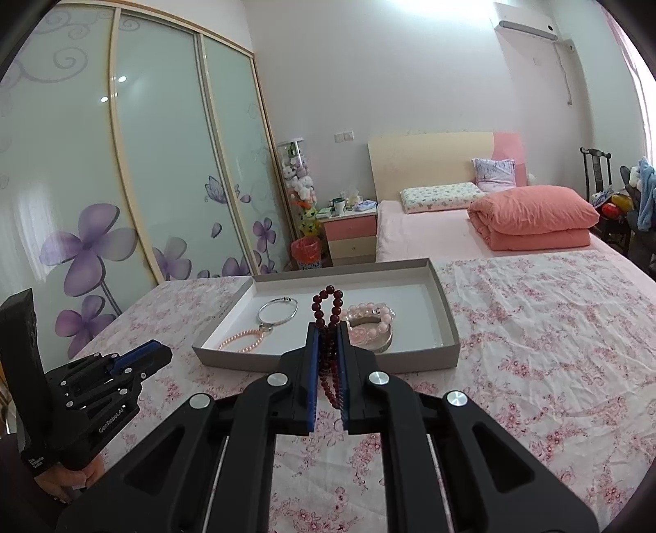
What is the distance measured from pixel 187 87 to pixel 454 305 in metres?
1.791

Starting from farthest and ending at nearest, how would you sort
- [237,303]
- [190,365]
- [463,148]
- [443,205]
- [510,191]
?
1. [463,148]
2. [443,205]
3. [510,191]
4. [237,303]
5. [190,365]

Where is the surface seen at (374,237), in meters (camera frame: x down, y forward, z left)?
(-0.237, 2.038, -0.383)

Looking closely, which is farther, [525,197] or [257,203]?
[257,203]

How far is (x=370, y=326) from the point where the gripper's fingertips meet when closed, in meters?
0.201

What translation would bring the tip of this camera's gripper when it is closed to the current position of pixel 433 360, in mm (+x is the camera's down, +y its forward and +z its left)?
(56, 93, -104)

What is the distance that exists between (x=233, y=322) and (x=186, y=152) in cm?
128.5

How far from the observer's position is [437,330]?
28.0cm

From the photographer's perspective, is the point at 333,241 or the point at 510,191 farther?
the point at 333,241

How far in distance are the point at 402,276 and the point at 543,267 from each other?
0.890 ft

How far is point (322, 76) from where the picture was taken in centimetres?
184.3

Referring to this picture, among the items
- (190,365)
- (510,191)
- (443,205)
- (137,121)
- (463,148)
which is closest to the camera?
(190,365)

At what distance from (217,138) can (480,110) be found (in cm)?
219.8

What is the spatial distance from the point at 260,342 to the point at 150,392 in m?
0.186

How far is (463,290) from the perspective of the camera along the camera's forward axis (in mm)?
343

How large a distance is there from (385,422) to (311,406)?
0.023 meters

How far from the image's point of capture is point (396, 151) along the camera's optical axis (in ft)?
6.456

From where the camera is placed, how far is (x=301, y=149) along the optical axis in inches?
82.79

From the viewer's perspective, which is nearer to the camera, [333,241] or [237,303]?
[237,303]

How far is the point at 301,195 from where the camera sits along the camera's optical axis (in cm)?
216.9

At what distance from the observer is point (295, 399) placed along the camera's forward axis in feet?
0.228

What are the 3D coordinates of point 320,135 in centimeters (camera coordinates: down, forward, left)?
(-119.6, 210.1, 6.2)

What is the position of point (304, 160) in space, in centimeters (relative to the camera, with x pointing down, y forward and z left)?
(-94.2, 210.7, 20.2)

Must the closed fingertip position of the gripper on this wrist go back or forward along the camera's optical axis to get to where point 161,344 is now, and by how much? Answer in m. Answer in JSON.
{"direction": "forward", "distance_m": 0.049}

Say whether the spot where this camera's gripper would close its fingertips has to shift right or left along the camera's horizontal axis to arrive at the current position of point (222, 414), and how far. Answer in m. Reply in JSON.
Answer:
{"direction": "left", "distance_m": 0.034}

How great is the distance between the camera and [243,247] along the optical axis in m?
1.732

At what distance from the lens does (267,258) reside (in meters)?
2.016
